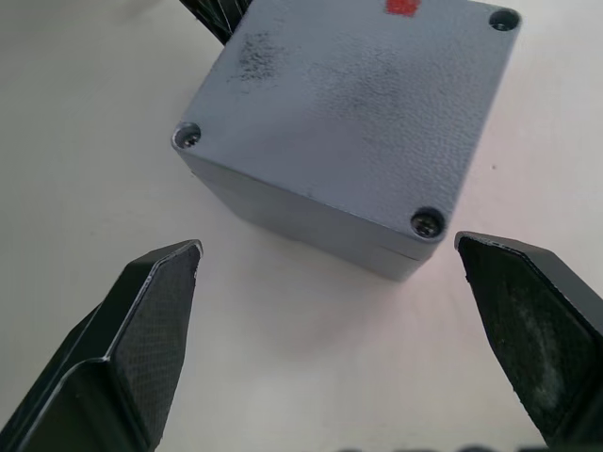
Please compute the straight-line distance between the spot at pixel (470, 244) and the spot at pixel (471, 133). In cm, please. 3.0
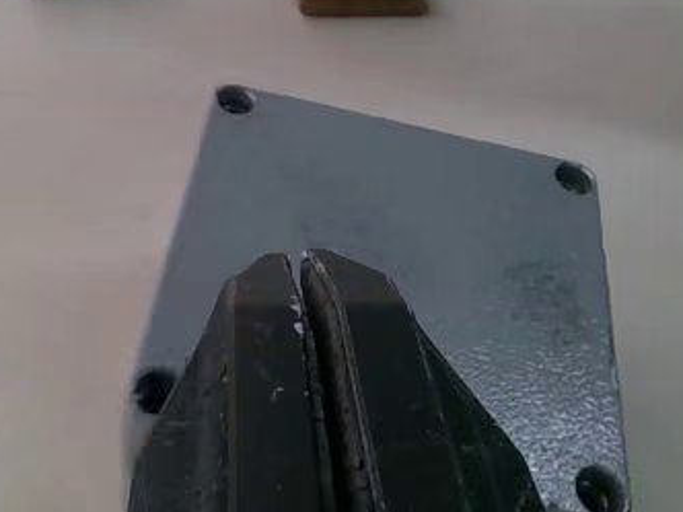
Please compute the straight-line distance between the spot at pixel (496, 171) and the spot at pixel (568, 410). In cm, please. 4.4
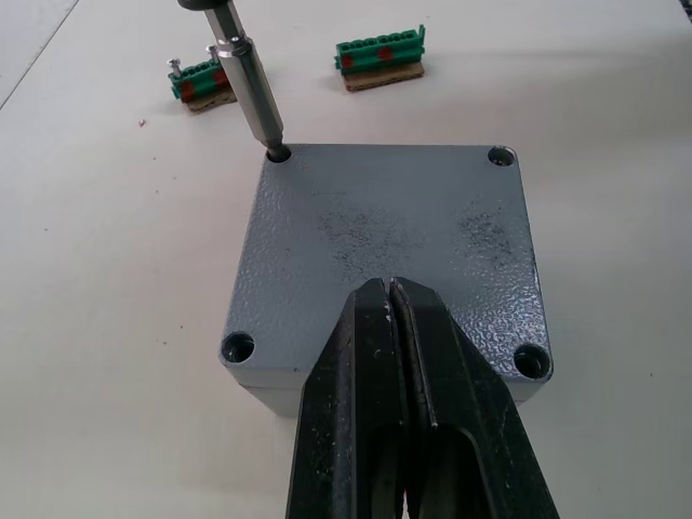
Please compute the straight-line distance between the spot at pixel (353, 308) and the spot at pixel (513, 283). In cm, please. 4.1
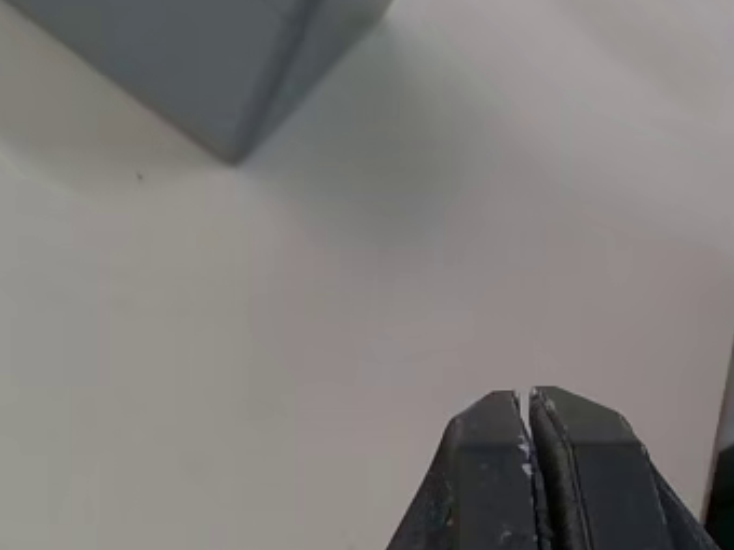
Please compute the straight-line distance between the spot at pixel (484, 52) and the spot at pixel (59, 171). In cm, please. 10.5
